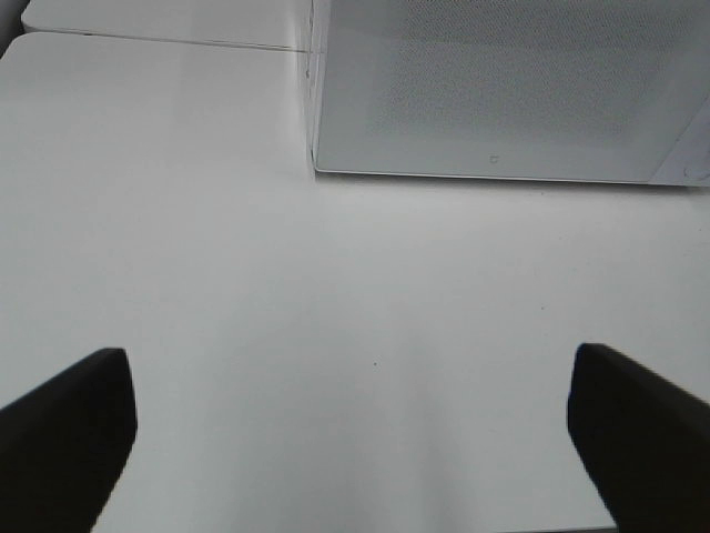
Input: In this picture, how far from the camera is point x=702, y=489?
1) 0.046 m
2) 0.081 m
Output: 2)
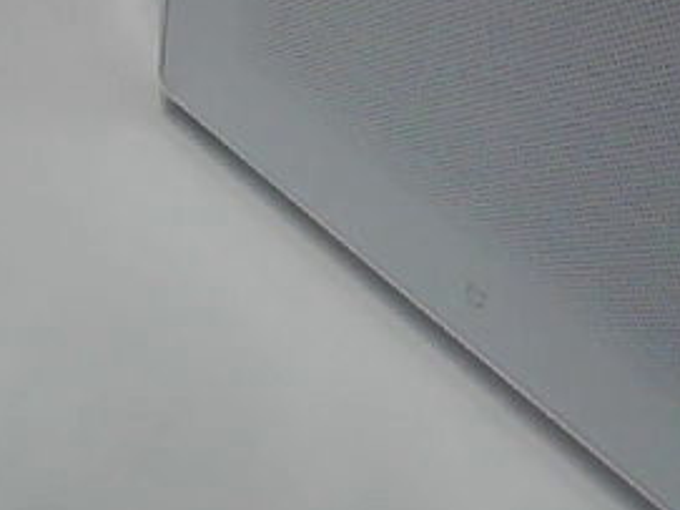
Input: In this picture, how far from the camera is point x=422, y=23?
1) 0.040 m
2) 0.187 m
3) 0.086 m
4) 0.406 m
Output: 4)
